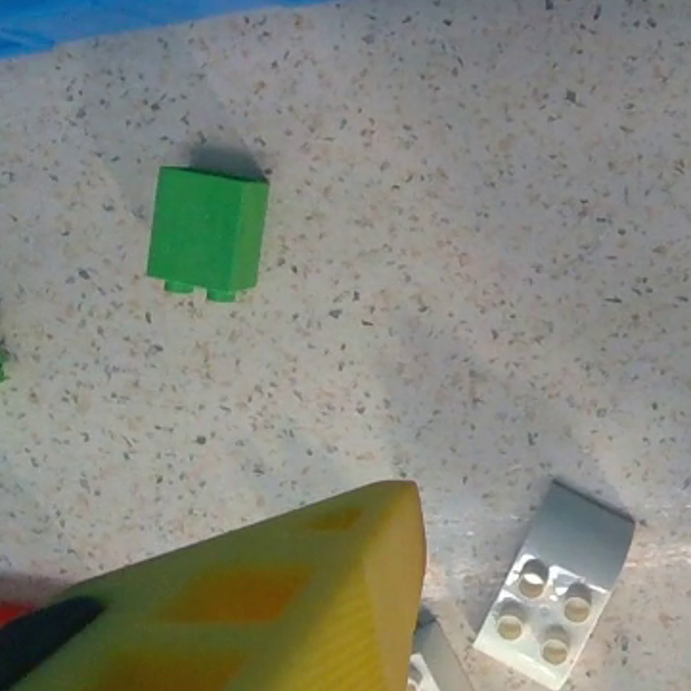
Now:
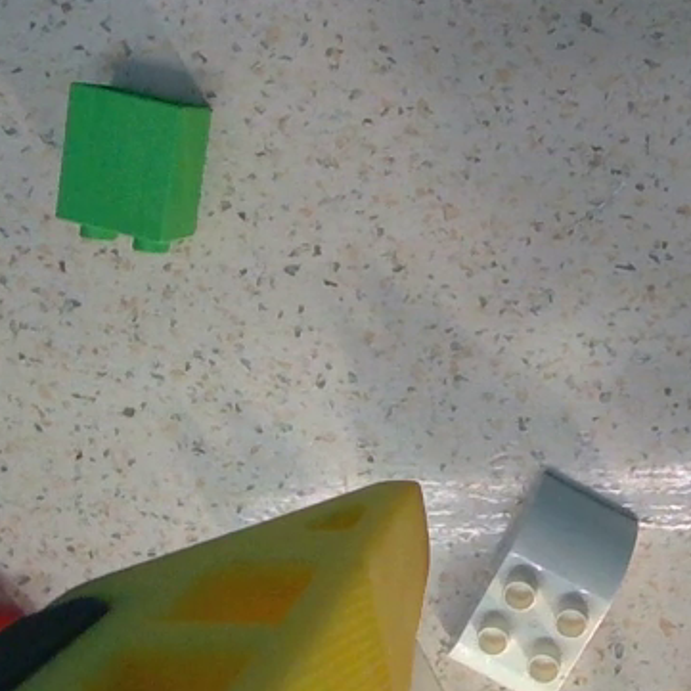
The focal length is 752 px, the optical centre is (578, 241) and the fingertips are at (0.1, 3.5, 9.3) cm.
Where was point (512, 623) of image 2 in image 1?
[526, 611]
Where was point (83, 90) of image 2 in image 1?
[167, 172]
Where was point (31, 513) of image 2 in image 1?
[119, 531]
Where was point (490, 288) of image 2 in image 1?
[501, 322]
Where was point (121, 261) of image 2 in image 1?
[196, 311]
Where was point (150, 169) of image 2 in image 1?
[219, 234]
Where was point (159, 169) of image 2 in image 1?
[227, 233]
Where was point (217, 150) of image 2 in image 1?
[273, 216]
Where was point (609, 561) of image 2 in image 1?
[610, 557]
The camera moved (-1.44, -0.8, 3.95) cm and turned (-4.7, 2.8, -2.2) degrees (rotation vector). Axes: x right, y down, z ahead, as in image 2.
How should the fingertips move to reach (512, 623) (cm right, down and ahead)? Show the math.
In image 1: (526, 611)
Lens distortion: small
Corrected for the turn = (526, 611) rotated by (4.7, -2.8, 2.2) degrees = (479, 536)
Parallax in y = 536 - 623 = -87 px
Pixels from centre = 536 - 241 = 295 px
Depth = (focal length * move down - pixels from centre * move ahead) / parallax = (752 * (-0.8) - 295 * 3.95) / (-87) = (-601.6 - 1165.25) / (-87) = -1766.85 / (-87) = 20.3 cm
Right of the camera = (x - centre x) * depth / focal length = (512 - 578) * 20.3 / 752 = -1.8 cm
Down from the camera = (y - centre y) * depth / focal length = (623 - 241) * 20.3 / 752 = 10.3 cm
Offset = (right, down, depth) - fingertips = (-1.8, 10.3, 20.3) - (0.1, 3.5, 9.3) = (-1.9, 6.8, 11.0) cm
Between the fingers? no
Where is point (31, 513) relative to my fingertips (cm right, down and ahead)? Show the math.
In image 1: (119, 531)
Lens distortion: small
Corrected for the turn = (119, 531) rotated by (4.7, -2.8, 2.2) degrees = (71, 452)
Parallax in y = 452 - 513 = -61 px
Pixels from centre = 452 - 241 = 211 px
Depth = (focal length * move down - pixels from centre * move ahead) / parallax = (752 * (-0.8) - 211 * 3.95) / (-61) = (-601.6 - 833.45) / (-61) = -1435.05 / (-61) = 23.5 cm
Right of the camera ≈ -17.3 cm
Down from the camera ≈ 8.7 cm
Offset = (right, down, depth) - fingertips = (-17.3, 8.7, 23.5) - (0.1, 3.5, 9.3) = (-17.4, 5.2, 14.2) cm
Between the fingers? no
